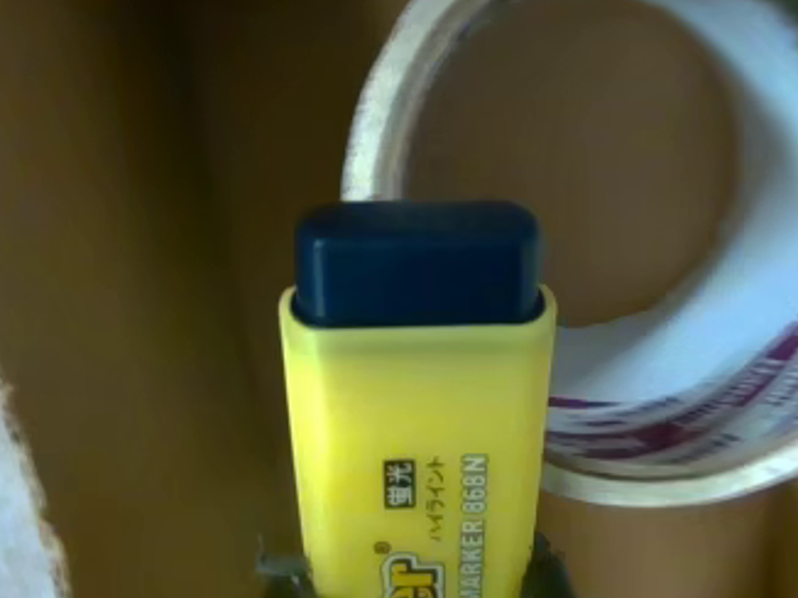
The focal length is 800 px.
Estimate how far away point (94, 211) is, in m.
0.13
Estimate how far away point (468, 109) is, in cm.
17.6
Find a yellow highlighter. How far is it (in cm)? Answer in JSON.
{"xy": [417, 310], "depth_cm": 7.1}
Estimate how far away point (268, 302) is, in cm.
18.7
